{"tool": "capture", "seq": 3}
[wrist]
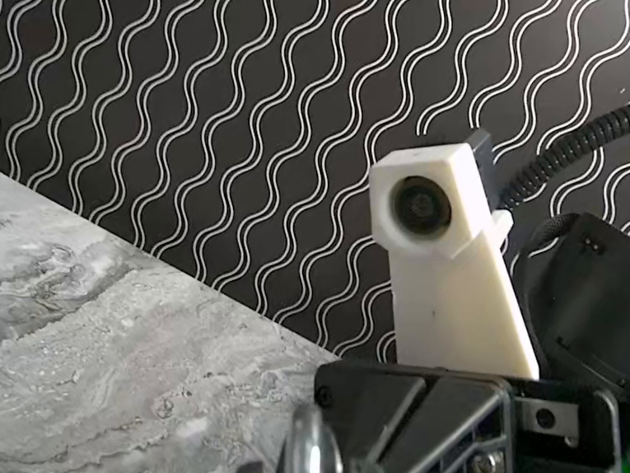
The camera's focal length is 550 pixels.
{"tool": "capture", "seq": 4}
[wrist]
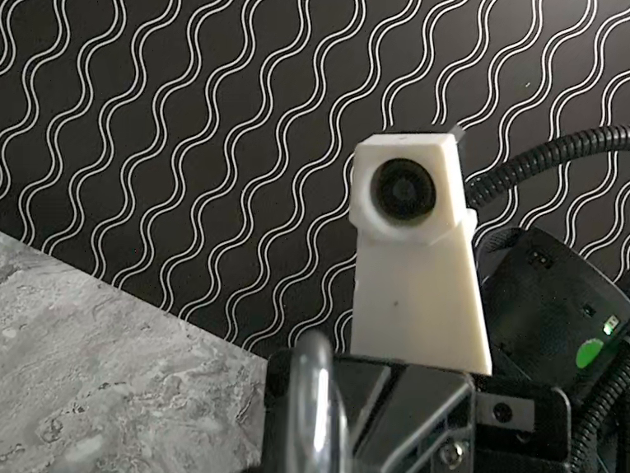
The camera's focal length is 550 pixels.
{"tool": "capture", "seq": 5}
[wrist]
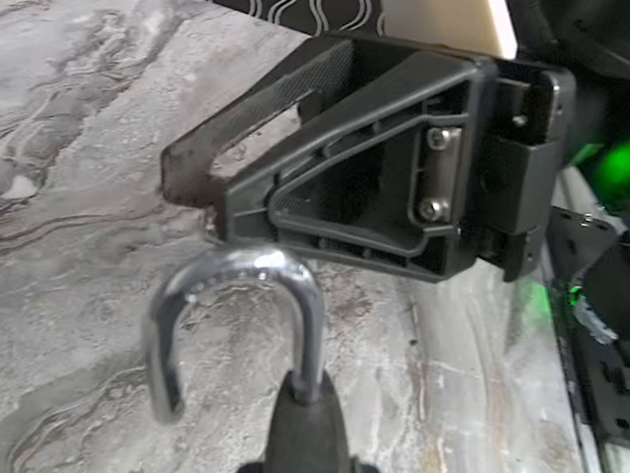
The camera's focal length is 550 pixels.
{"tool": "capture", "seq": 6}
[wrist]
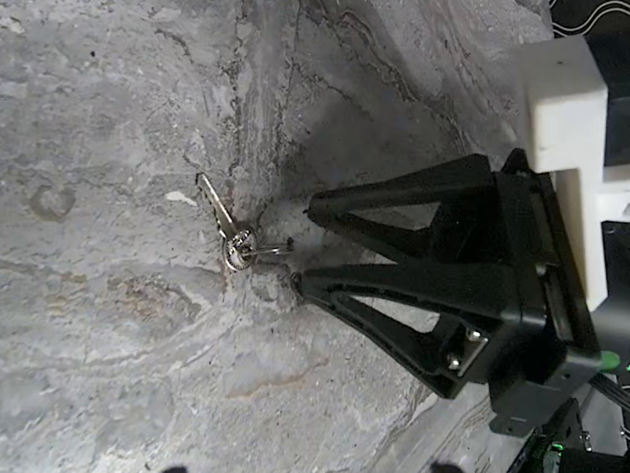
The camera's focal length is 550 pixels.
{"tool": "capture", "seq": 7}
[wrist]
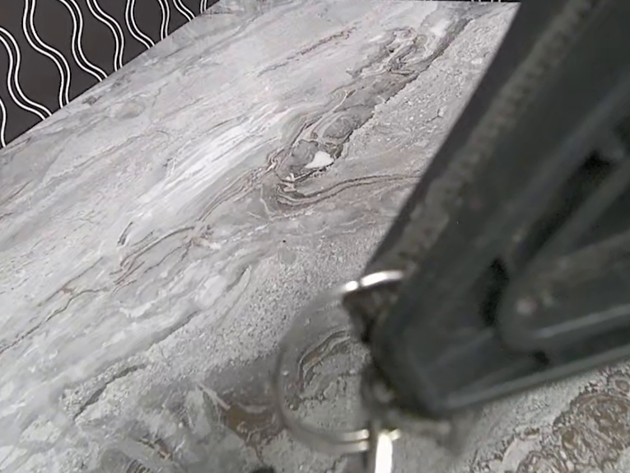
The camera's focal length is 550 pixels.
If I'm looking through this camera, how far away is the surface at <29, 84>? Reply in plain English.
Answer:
The depth is 56.3 cm.
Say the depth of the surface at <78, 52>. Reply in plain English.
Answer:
Approximately 60.3 cm.
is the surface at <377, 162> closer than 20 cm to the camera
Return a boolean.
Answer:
false
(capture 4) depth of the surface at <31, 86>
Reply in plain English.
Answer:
Maybe 54.9 cm.
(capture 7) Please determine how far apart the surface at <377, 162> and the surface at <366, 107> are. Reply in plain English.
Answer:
I get 7.8 cm.
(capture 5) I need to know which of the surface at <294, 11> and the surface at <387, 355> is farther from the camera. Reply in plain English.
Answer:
The surface at <294, 11> is farther.
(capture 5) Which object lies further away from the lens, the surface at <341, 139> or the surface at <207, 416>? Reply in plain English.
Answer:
I think the surface at <207, 416>.
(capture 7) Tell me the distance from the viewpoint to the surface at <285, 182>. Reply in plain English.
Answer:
Roughly 39.5 cm from the viewpoint.
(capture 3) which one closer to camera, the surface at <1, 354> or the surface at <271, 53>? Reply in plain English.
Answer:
The surface at <1, 354> is closer to the camera.
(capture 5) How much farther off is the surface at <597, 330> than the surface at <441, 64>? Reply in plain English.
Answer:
About 25.4 cm further away.
